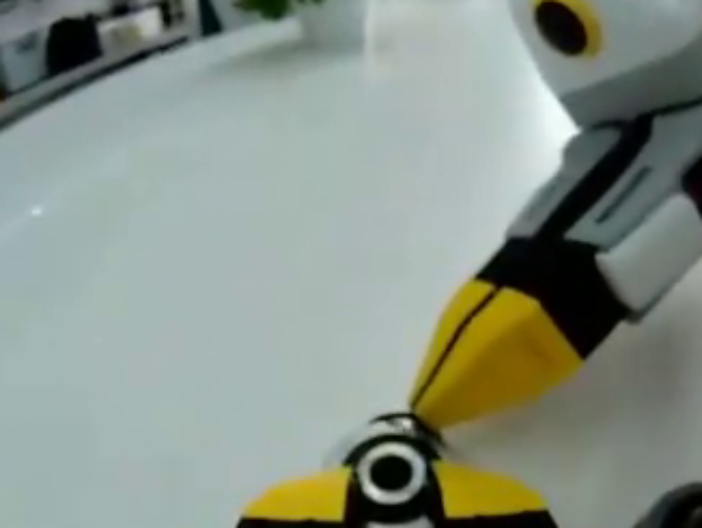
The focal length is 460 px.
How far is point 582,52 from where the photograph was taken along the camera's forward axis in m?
0.13

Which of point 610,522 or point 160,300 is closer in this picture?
point 610,522

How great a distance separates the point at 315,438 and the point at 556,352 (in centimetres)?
8.9

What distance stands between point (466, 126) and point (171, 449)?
328 mm

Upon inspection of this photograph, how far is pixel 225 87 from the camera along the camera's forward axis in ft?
1.94

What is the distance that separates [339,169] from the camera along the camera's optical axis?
32.5 centimetres

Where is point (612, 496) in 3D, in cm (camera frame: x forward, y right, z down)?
(11.9, 8.5, 7.7)

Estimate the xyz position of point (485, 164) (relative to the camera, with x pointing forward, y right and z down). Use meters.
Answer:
(0.307, 0.094, -0.070)

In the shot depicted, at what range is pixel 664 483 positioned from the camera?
11.6 cm

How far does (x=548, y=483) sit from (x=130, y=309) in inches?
8.43

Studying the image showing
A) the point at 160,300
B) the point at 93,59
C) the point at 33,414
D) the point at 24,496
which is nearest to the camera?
the point at 24,496

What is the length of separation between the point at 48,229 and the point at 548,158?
0.40 m

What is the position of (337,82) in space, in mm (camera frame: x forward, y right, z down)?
(522, -19, -217)

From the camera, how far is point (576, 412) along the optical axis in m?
0.15

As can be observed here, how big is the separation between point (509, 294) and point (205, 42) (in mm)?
1189

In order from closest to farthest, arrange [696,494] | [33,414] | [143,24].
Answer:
[696,494] < [33,414] < [143,24]

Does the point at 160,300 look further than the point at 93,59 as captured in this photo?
No

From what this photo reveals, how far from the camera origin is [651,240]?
99mm

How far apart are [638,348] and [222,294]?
19.9 centimetres

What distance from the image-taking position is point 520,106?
0.40 metres

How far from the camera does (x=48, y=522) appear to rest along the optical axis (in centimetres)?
12.9

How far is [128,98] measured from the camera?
0.66m
